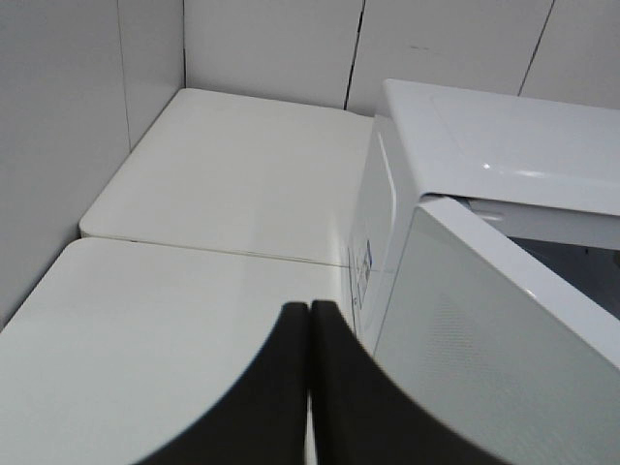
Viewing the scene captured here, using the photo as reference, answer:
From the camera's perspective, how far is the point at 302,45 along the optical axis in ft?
3.136

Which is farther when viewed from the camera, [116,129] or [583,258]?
[116,129]

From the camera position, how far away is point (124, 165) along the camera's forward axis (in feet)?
2.475

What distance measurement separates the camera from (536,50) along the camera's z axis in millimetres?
927

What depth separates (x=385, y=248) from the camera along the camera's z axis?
402 millimetres

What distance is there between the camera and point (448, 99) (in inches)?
18.82

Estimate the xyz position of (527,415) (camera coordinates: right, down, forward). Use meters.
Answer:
(0.116, 0.107, 0.255)

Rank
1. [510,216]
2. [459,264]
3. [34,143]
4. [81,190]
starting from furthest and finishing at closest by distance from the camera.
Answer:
[81,190]
[34,143]
[510,216]
[459,264]

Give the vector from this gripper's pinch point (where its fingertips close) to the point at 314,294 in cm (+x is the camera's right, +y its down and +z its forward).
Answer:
(0.7, 6.8, 44.8)

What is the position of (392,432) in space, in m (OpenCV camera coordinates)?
(0.012, 0.030, 0.066)

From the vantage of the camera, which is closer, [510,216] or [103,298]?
[510,216]

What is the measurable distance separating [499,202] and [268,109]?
72.7cm

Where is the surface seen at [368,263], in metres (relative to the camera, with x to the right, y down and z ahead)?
(0.060, 0.051, 0.475)

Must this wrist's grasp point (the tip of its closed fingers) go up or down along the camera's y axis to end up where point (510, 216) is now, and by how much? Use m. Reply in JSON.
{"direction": "up", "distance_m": 0.028}

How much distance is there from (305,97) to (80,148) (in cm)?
52.6

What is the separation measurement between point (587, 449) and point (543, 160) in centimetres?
22.5

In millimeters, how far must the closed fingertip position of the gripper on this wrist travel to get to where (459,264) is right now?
190

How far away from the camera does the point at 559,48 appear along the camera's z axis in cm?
92.0

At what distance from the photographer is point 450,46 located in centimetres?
93.5

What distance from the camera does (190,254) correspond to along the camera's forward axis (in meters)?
0.603

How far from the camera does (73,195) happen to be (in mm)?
602

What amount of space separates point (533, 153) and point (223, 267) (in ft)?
1.205

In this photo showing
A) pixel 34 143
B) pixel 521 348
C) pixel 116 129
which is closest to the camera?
pixel 521 348

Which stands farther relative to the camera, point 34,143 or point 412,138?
point 34,143

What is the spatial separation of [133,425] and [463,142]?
0.359m

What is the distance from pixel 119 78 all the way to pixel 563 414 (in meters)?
0.674

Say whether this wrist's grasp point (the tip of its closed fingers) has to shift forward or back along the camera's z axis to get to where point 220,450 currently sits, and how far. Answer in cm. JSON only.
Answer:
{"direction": "back", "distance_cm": 6.0}
